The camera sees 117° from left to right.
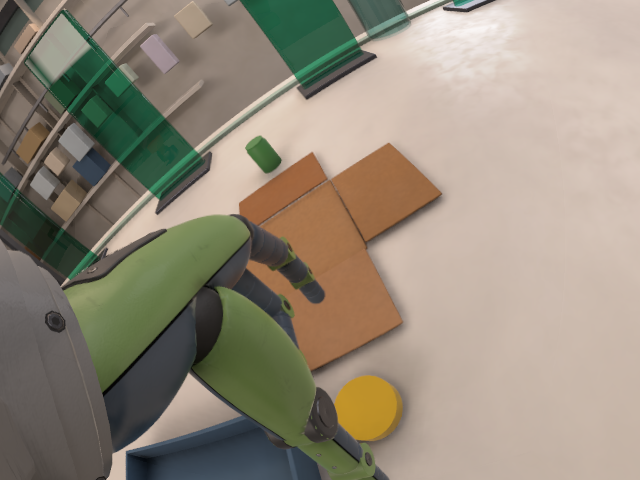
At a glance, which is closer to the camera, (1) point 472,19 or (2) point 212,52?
(1) point 472,19

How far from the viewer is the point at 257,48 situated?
79.27 inches

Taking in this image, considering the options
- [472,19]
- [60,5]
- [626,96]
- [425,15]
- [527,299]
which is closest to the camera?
[527,299]

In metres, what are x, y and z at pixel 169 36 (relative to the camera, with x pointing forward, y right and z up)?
(1.767, -1.104, 1.493)

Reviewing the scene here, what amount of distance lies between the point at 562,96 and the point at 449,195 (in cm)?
20.1

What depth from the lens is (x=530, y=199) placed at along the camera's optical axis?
217mm

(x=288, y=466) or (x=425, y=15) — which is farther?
(x=425, y=15)

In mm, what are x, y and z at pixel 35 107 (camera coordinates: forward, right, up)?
(1502, -2143, 998)

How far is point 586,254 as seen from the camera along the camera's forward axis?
0.166m

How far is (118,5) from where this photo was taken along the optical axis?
1322mm

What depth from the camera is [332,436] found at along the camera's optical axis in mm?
95

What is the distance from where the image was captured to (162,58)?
163.5 cm

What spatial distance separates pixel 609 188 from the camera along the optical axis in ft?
0.577

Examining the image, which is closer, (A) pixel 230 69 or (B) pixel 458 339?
(B) pixel 458 339

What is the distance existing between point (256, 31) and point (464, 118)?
222.6 centimetres

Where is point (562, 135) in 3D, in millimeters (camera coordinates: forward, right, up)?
(230, 238, 103)

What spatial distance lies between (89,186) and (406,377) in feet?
10.076

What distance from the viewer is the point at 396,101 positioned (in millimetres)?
418

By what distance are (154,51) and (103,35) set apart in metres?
0.605

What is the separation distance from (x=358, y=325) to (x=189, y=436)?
0.175m

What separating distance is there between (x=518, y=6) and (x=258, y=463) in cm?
86.1

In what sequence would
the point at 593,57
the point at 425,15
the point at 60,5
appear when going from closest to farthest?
1. the point at 593,57
2. the point at 425,15
3. the point at 60,5

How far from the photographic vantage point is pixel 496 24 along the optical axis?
42.9 centimetres
